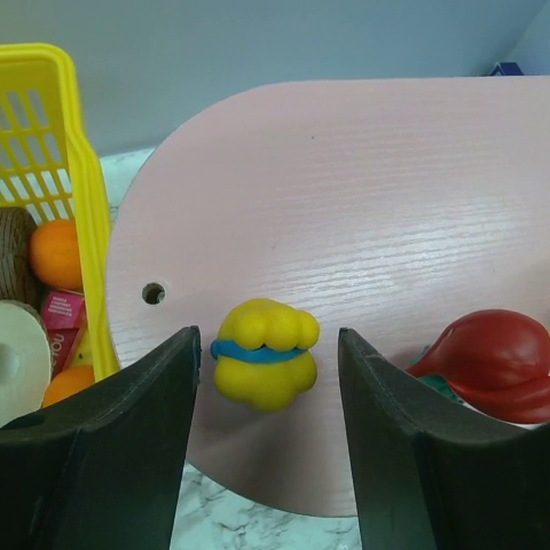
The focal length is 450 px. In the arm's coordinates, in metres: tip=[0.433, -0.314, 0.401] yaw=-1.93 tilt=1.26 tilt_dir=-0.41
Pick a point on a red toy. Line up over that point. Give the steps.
Red toy: pixel (496, 364)
Spot straight below the gripper: (267, 337)
Offset right in the image ≈ 0.063 m
Offset up in the image ≈ -0.014 m
Image right, in the arm's axes = (cos(yaw), sin(yaw)) = (cos(-1.93), sin(-1.93)) = (-0.352, -0.936)
Image up, in the arm's axes = (-sin(yaw), cos(yaw)) = (0.936, -0.352)
Move = offset right × image right + offset up × image up = 0.063 × (-0.352, -0.936) + (-0.014) × (0.936, -0.352) = (-0.035, -0.054) m
New position = tip + move = (0.433, -0.314) + (-0.035, -0.054) = (0.398, -0.368) m
Distance to move = √((-0.035)² + (-0.054)²) = 0.064 m
Already lined up (within 0.02 m)? 0.064 ≥ 0.02, so no
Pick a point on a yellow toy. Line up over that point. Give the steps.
Yellow toy: pixel (265, 369)
Spot straight below the gripper: (267, 337)
Offset right in the image ≈ -0.003 m
Offset up in the image ≈ -0.015 m
Image right, in the arm's axes = (cos(yaw), sin(yaw)) = (cos(-1.93), sin(-1.93)) = (-0.352, -0.936)
Image up, in the arm's axes = (-sin(yaw), cos(yaw)) = (0.936, -0.352)
Move = offset right × image right + offset up × image up = -0.003 × (-0.352, -0.936) + (-0.015) × (0.936, -0.352) = (-0.013, 0.008) m
New position = tip + move = (0.433, -0.314) + (-0.013, 0.008) = (0.420, -0.306) m
Distance to move = √((-0.013)² + 0.008²) = 0.015 m
Already lined up (within 0.02 m)? 0.015 < 0.02, so yes
